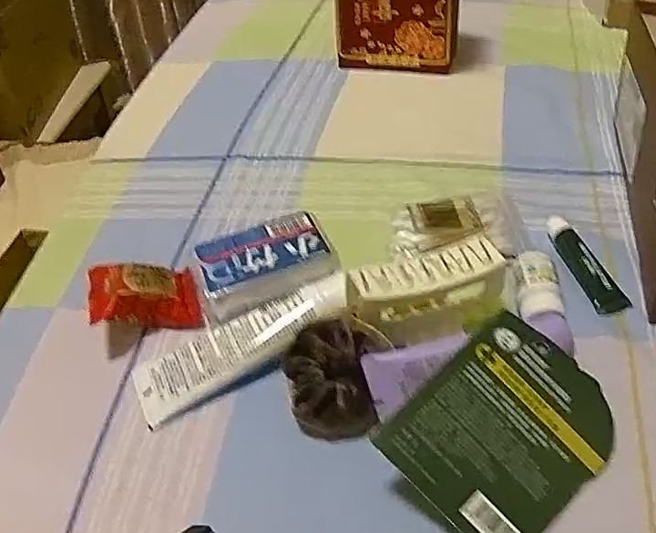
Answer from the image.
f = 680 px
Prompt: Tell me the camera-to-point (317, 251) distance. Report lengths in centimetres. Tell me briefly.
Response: Approximately 40.4 cm.

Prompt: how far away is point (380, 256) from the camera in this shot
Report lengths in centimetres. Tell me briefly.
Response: 44.3 cm or so.

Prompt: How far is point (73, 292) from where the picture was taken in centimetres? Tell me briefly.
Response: Approximately 44.8 cm.

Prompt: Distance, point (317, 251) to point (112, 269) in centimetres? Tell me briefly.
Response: Approximately 12.8 cm.

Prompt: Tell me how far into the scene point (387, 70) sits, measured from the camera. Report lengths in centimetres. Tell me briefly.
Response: 63.1 cm, roughly.

